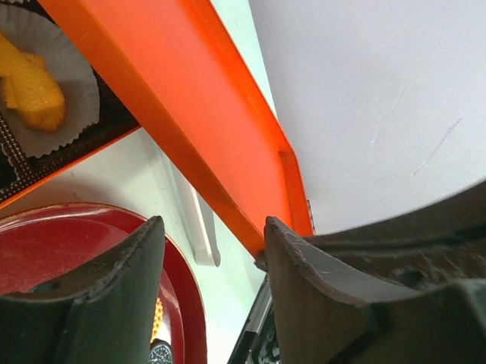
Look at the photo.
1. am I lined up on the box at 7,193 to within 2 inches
nope
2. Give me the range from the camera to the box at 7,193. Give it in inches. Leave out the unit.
6.2
